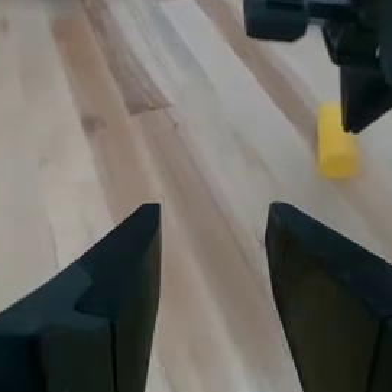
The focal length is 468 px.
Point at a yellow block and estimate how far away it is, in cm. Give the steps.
Position in the image: (334, 156)
Opposite edges: (317, 140), (356, 140)
Size in pixels = 356 − 317 = 39 px
Real size ≈ 3.0 cm
Depth = focal length × real size ÷ size in pixels = 468 × 3.0 ÷ 39 = 36.0 cm
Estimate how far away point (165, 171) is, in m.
0.375
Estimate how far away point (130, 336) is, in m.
0.070
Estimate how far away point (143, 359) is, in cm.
8.1
